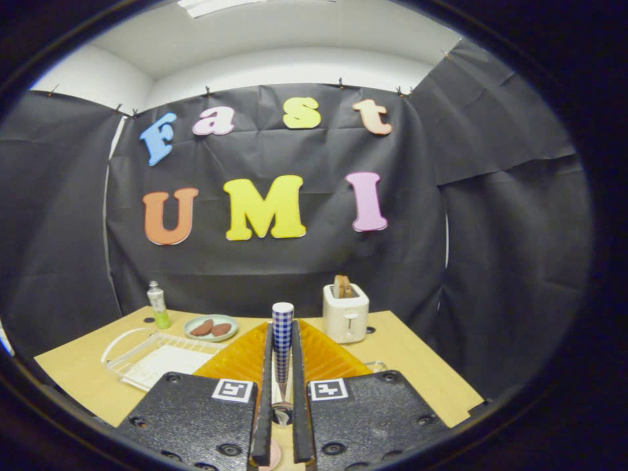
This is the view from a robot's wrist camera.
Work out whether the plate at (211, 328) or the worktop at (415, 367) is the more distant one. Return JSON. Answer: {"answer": "plate"}
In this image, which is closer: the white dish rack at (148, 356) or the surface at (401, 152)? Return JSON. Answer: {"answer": "white dish rack at (148, 356)"}
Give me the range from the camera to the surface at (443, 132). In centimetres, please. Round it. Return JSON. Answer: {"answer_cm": 78}
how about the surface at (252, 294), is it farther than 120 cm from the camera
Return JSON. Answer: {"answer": false}
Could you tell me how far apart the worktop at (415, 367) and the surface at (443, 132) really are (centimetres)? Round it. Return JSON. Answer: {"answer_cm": 111}
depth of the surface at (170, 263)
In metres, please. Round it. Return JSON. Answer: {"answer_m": 0.80}
